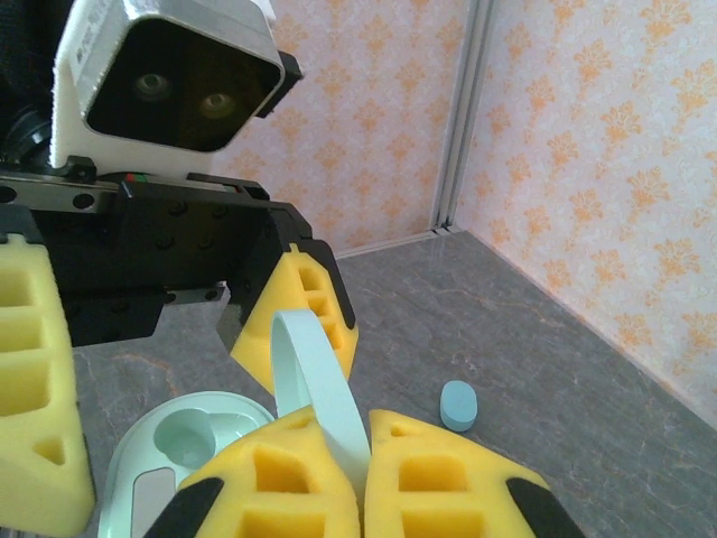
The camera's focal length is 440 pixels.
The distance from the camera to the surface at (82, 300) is 14.6 centimetres.
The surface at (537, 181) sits 71.9 centimetres from the camera.
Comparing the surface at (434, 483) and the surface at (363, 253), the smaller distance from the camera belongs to the surface at (434, 483).
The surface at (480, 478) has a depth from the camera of 6.4 centimetres.
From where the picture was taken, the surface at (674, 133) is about 52.1 centimetres away.
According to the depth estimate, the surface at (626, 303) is 61.6 centimetres from the camera.
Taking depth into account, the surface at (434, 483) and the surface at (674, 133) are 60.9 centimetres apart.
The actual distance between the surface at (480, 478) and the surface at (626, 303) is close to 65.8 centimetres.
